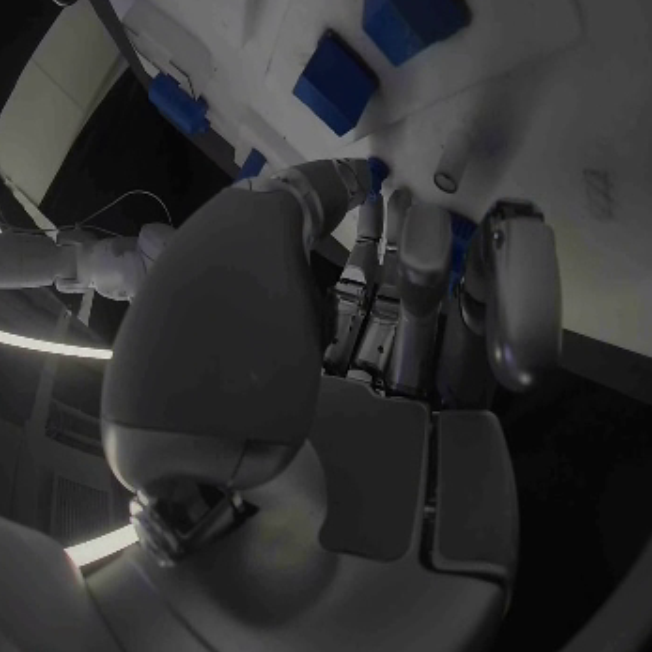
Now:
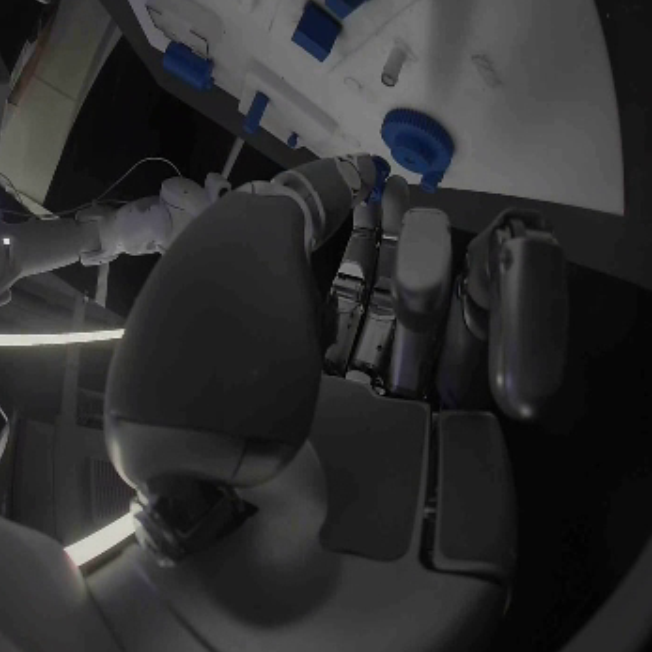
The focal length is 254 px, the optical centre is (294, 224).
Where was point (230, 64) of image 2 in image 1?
[224, 108]
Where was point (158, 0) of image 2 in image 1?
[135, 18]
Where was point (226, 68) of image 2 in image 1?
[220, 112]
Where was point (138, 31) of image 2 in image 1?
[131, 51]
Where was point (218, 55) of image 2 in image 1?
[212, 95]
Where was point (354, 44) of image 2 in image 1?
[396, 114]
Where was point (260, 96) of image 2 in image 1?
[256, 154]
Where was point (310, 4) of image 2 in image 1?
[329, 36]
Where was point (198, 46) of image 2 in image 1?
[182, 81]
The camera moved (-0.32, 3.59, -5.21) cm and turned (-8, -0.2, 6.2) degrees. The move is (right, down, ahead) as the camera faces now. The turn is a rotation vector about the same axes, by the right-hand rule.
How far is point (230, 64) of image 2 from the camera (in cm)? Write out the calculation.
In image 1: (224, 108)
Lens distortion: too large to triangulate
Depth ≈ 25.8 cm
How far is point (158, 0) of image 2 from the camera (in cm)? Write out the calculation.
In image 1: (135, 18)
Lens distortion: too large to triangulate
Depth ≈ 16.7 cm
